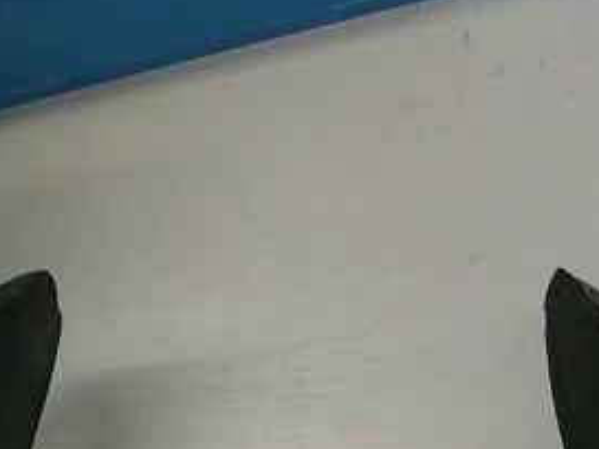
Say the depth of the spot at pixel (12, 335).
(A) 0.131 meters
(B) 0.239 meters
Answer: A
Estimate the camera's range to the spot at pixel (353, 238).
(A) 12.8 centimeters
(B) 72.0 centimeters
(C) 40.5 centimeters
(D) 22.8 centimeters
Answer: C
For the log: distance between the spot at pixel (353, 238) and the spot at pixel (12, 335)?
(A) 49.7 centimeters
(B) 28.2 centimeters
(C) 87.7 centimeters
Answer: B
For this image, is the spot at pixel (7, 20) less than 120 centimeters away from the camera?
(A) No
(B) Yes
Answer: B
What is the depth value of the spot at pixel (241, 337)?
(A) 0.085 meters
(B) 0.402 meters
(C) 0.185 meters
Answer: B
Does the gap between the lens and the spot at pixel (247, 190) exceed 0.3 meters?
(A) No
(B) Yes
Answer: B
